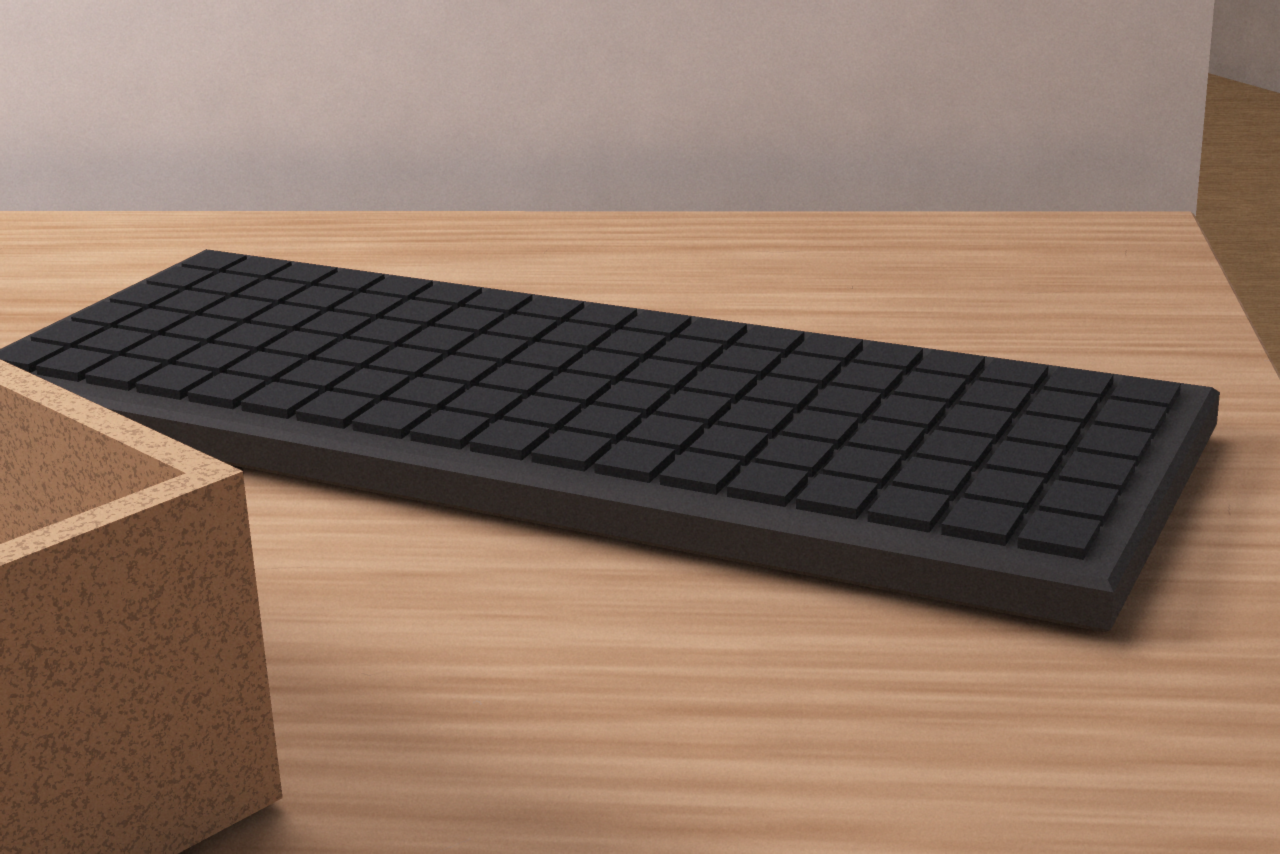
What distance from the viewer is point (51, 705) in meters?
0.360

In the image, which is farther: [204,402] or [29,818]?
[204,402]

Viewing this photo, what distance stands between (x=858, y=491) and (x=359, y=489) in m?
0.142

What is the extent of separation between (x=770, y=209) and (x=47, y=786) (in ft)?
1.724

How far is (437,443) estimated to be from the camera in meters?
0.537

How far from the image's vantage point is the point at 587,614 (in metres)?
0.481

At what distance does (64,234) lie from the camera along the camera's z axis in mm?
779

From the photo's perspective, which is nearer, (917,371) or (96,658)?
(96,658)

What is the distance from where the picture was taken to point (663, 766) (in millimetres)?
419

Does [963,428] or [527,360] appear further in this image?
[527,360]

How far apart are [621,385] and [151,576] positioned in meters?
0.218

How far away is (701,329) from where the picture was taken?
605mm

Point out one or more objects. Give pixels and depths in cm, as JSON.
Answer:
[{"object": "keyboard", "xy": [656, 426], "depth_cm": 53.7}]

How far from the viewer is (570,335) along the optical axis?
603mm

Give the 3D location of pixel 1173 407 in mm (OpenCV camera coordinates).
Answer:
(149, -5, 546)

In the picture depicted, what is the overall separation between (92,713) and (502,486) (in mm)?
171

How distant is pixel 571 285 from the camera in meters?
0.705

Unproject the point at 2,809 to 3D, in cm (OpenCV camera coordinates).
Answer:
(-11.6, 7.0, 35.8)
